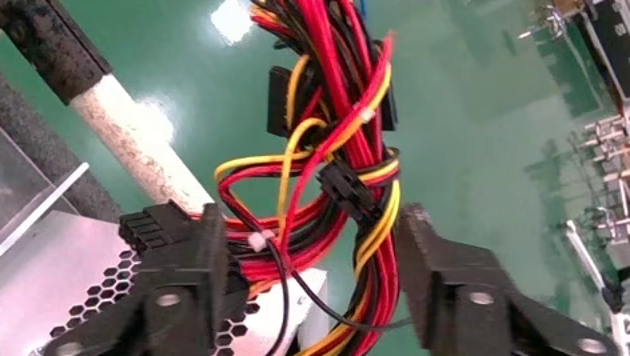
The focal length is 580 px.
Prompt: distance camera pixel (14, 194)
Give it in cm. Just the number.
Response: 31

Prompt: Pixel (172, 79) or pixel (230, 40): which one is nearer the camera?
Response: pixel (172, 79)

Prompt: Find the distance between pixel (127, 63) and the camera. Give it in cm. Just the number.
Response: 147

